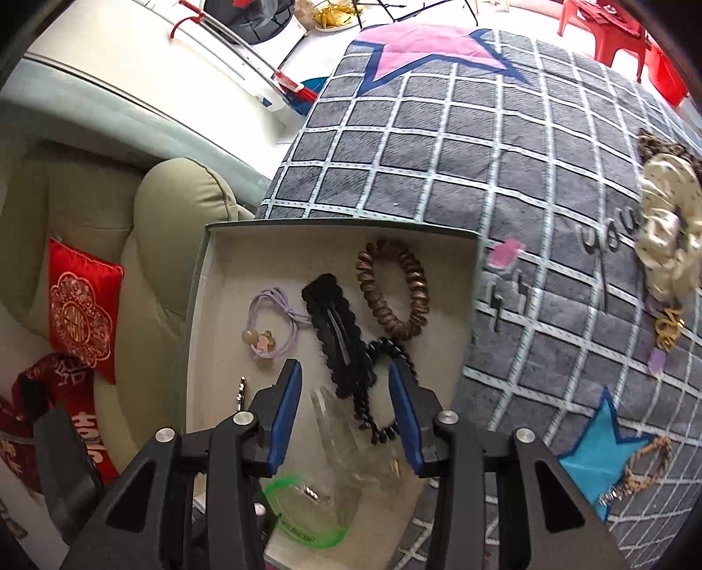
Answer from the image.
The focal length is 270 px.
| the surface at (302, 256) depth estimate | 19.2 cm. |
| dist the surface at (169, 119) to the surface at (400, 110) | 72.2 cm. |
| the surface at (169, 119) depth estimate | 51.2 cm. |
